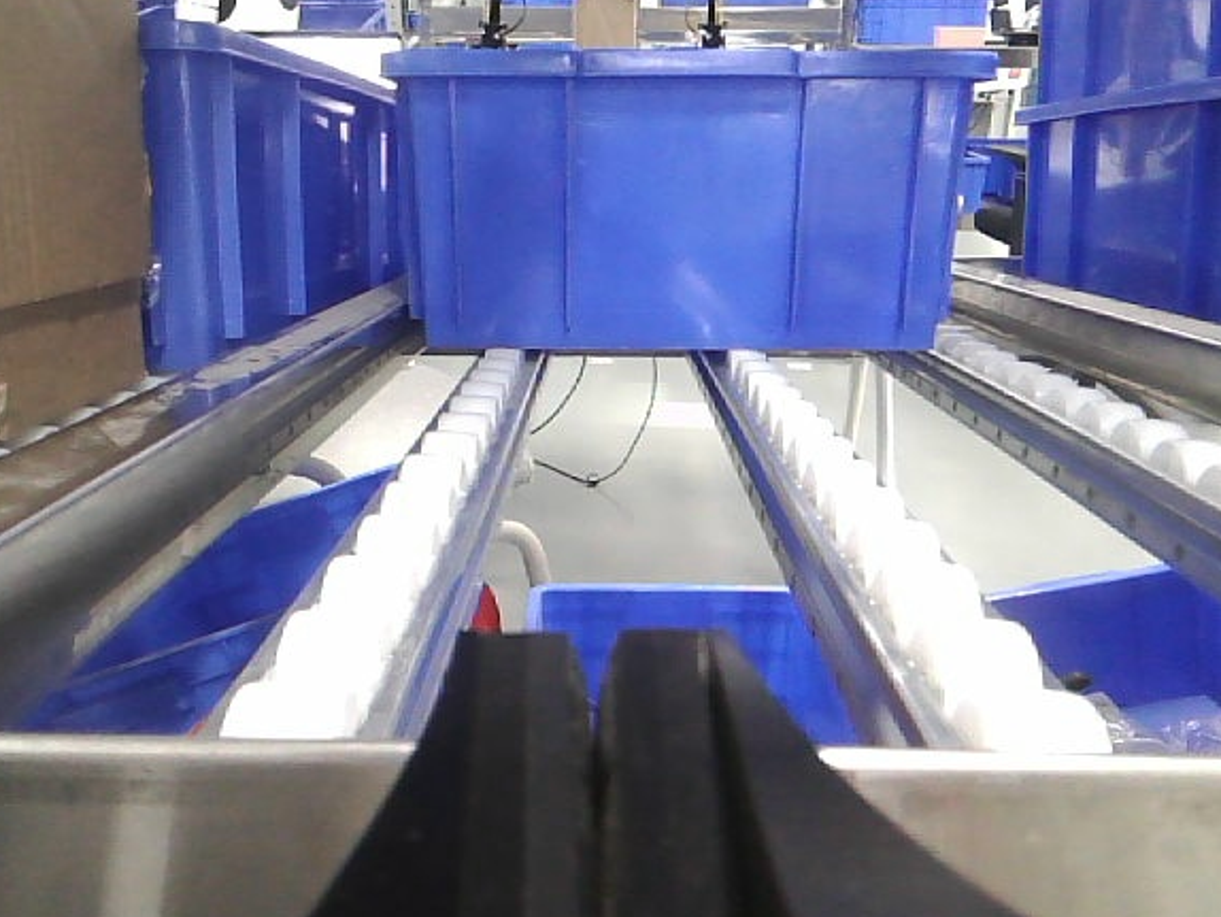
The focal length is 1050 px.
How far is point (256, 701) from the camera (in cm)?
23.3
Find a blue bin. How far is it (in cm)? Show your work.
Location: (605, 196)
Endpoints: (407, 198), (954, 198)
Span in pixels = 954 - 407 = 547 px
Actual span ≈ 33.2 cm
Distance = focal length * actual span / span in pixels = 1050 * 33.2 / 547 = 63.7 cm
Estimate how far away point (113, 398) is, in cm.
46.5
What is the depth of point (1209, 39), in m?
0.687
